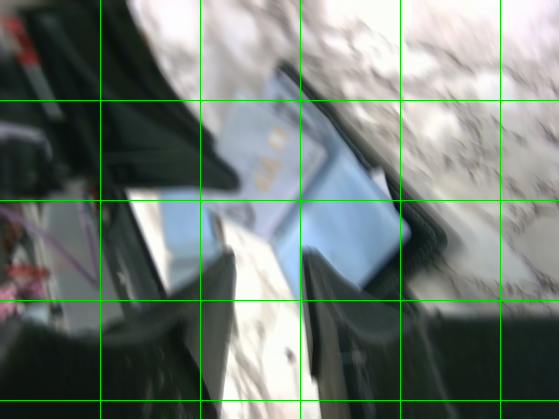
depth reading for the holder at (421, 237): 0.16 m
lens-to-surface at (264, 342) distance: 0.27 m
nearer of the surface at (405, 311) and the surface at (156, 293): the surface at (405, 311)
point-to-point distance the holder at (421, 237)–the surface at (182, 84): 0.28 m
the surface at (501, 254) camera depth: 0.15 m
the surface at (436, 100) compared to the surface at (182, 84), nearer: the surface at (436, 100)
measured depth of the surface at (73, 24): 0.17 m
